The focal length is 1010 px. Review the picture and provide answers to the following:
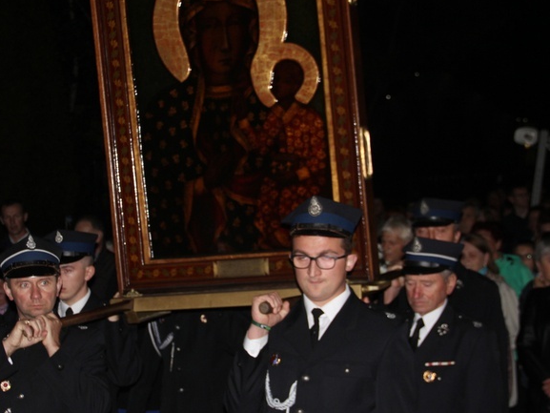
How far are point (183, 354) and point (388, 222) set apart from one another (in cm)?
219

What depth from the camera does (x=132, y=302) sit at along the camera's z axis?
525 centimetres

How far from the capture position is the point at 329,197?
16.7ft

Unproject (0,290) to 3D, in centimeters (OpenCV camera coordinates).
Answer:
(-216, 66, 793)

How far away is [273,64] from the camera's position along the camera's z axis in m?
5.17

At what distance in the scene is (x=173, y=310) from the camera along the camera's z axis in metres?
5.30

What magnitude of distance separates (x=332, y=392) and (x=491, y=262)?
4177 mm

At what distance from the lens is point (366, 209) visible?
5071mm

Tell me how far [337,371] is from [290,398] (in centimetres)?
23

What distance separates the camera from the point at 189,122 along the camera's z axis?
533 centimetres

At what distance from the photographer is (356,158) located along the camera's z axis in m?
5.06

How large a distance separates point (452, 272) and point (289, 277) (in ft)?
3.36

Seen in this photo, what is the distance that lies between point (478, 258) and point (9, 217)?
4774 millimetres

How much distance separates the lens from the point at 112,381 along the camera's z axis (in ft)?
17.0

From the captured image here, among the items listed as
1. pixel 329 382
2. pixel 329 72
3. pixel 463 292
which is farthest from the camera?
pixel 463 292

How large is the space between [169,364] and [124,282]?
4.18ft

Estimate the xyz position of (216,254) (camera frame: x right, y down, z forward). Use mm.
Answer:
(-308, 252, 5330)

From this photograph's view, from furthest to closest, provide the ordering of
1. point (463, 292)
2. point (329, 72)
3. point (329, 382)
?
point (463, 292) → point (329, 72) → point (329, 382)

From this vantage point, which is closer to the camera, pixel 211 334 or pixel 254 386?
pixel 254 386

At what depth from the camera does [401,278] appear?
618 cm

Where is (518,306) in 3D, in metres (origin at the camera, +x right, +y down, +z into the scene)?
(1.89, 0.78, 7.85)

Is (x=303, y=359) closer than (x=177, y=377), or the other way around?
(x=303, y=359)

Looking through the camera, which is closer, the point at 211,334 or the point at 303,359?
the point at 303,359
